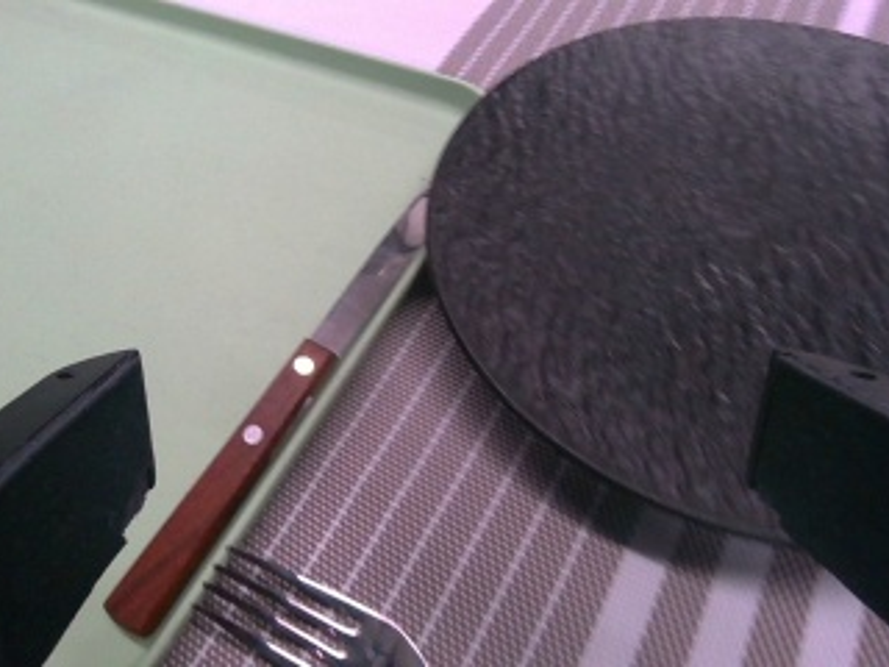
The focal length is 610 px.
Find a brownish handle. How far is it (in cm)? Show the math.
Pixel: (143, 596)
Opposite edges: (122, 626), (321, 348)
Size in pixels = sqrt((321 - 122)**2 + (626 - 348)**2) = 342 px
Physical size ~ 9.8 cm
Distance = focal length * physical size / size in pixels = 610 * 9.8 / 342 = 17.5 cm
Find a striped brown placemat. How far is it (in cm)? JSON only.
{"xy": [434, 512], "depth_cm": 18.0}
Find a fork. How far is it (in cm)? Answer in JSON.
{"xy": [320, 629], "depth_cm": 16.7}
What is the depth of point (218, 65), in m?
0.303
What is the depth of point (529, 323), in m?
0.190
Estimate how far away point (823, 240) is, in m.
0.203
